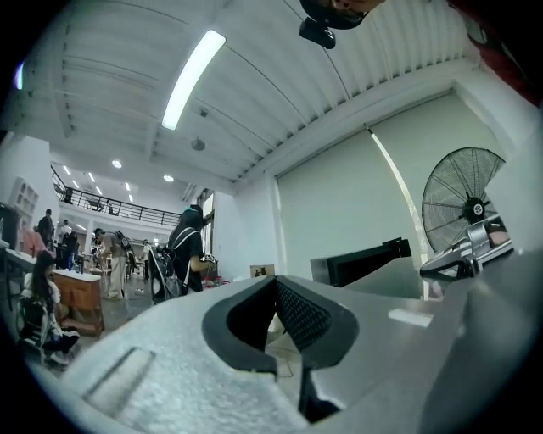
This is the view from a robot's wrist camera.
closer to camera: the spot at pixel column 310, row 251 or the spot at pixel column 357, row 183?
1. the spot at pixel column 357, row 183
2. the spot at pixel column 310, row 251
1.
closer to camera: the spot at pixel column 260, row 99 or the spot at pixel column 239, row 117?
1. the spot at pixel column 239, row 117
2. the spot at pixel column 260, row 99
2.
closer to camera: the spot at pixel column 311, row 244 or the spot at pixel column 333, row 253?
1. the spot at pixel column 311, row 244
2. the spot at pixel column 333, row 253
2.
